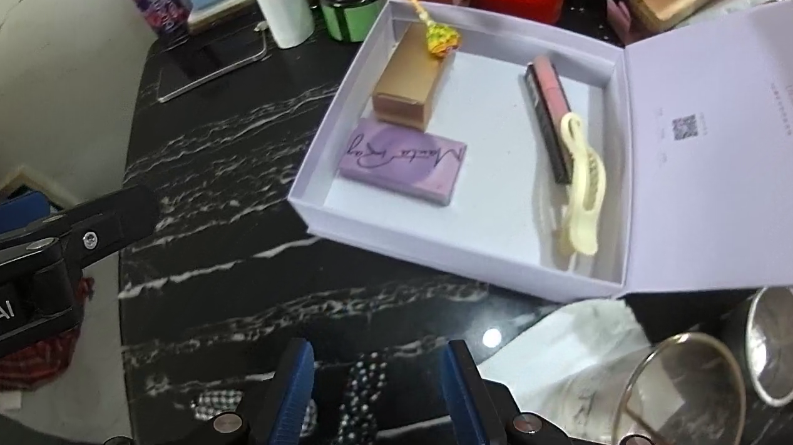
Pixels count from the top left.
how long is the thing, the purple box at x=393, y=157
[centimeters] From one end to the other, the purple box at x=393, y=157 is roughly 8.8 cm.
What is the depth value of the purple box at x=393, y=157 (centimeters)? The purple box at x=393, y=157 has a depth from the camera of 28.5 cm.
